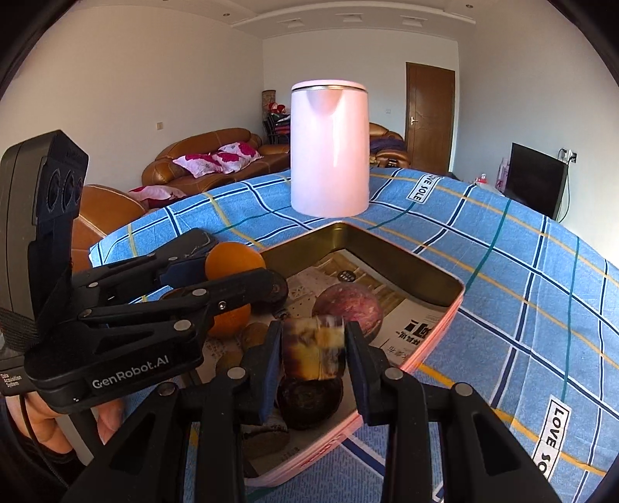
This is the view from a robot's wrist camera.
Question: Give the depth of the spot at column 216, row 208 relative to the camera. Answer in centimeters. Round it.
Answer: 37 cm

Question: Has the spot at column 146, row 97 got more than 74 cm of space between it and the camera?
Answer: yes

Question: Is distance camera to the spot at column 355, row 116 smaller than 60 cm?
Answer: yes

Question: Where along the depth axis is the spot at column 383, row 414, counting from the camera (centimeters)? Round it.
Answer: 6 cm

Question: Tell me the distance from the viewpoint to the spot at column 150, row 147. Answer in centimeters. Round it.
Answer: 192 cm

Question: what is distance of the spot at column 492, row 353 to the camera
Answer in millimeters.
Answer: 150 mm

